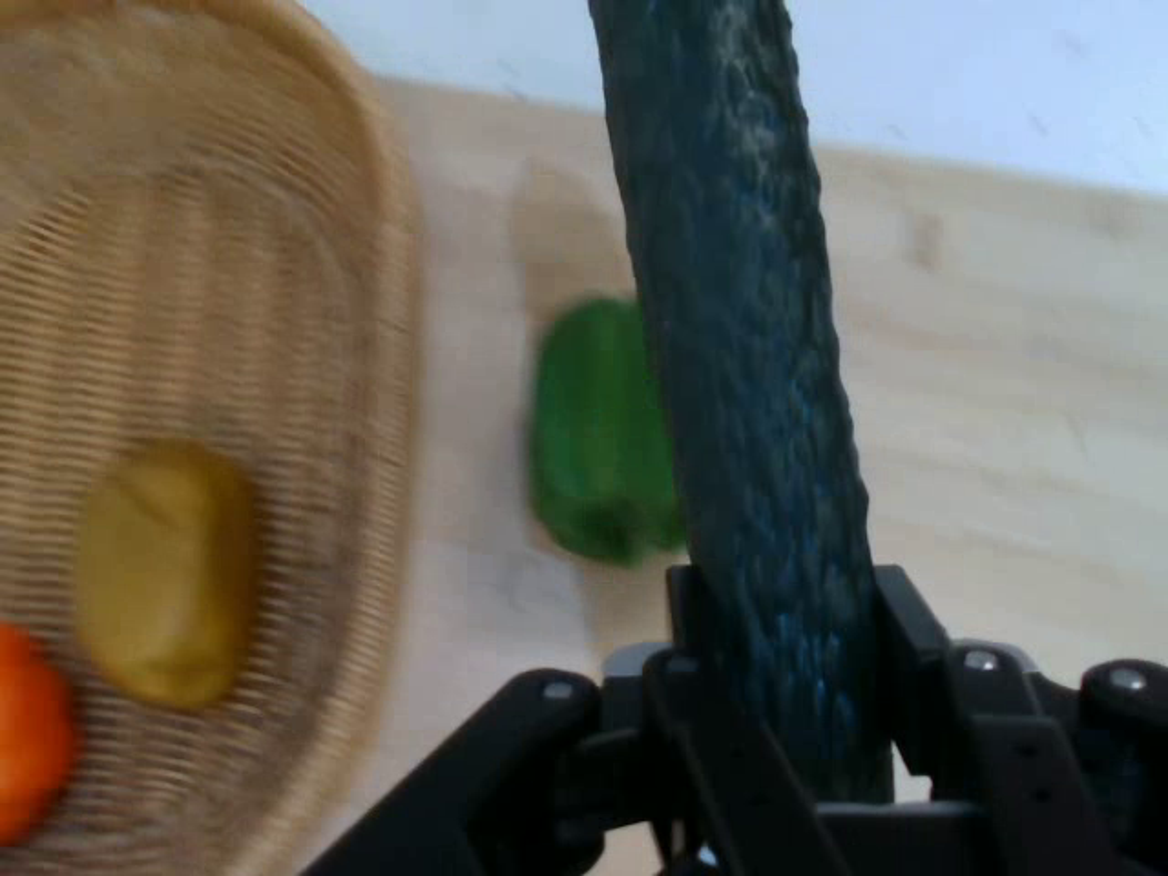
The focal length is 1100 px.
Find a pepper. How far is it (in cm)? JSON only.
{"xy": [594, 440], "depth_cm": 33.9}
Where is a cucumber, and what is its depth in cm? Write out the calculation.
Position in the image: (749, 404)
Edge pixels: (670, 410), (840, 381)
Size in pixels = √((840 − 670)² + (410 − 381)²) = 172 px
Actual size ≈ 2.6 cm
Distance = focal length × actual size / size in pixels = 1100 × 2.6 / 172 = 16.6 cm
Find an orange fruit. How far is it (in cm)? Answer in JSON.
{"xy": [22, 756], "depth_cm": 35.9}
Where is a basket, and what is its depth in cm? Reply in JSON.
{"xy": [239, 274], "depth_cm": 44.7}
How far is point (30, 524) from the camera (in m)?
0.427
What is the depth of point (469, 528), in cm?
40.4
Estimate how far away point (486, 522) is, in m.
0.404
